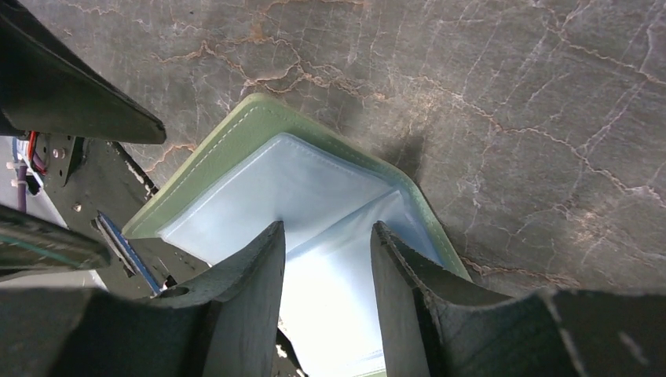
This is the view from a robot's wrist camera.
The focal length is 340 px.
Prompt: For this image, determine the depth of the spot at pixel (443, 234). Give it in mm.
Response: 145 millimetres

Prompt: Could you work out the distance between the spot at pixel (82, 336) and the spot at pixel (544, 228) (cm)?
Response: 13.9 centimetres

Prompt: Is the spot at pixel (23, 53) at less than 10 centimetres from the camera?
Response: No

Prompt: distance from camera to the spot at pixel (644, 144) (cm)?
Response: 10.9 centimetres

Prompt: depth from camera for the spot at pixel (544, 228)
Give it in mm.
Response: 125 millimetres

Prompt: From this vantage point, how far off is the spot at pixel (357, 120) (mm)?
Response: 163 millimetres

